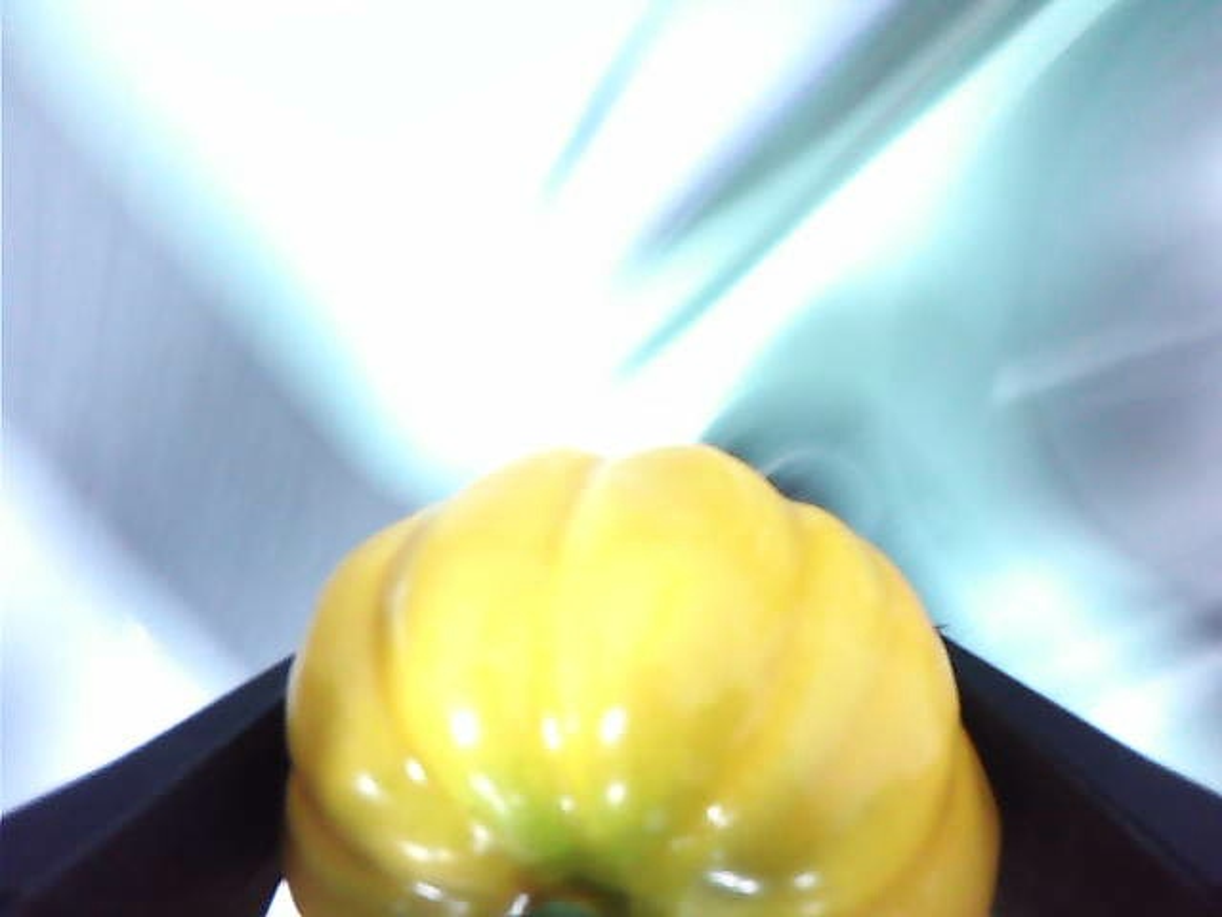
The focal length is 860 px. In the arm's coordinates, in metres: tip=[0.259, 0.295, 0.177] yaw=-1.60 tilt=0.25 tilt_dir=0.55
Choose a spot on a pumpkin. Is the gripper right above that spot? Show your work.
Pumpkin: at (638, 700)
Where the gripper would land: (633, 662)
Error right in the image ≈ 0.006 m
Error up in the image ≈ 0.014 m, ignoring height (the point only appears below the landing spot because of the viewpoint)
Image right, in the arm's axes = (cos(yaw), sin(yaw)) = (cos(-1.60), sin(-1.60)) = (-0.029, -1.000)
Image up, in the arm's axes = (-sin(yaw), cos(yaw)) = (1.000, -0.029)
Move = error right * image right + error up * image up = 0.006 * (-0.029, -1.000) + 0.014 * (1.000, -0.029) = (0.014, -0.006) m
New position = tip + move = (0.259, 0.295) + (0.014, -0.006) = (0.273, 0.289) m
Distance to move = sqrt(0.014^2 + (-0.006)^2) = 0.015 m
Lined up (within 0.02 m)? 0.015 < 0.02, so yes
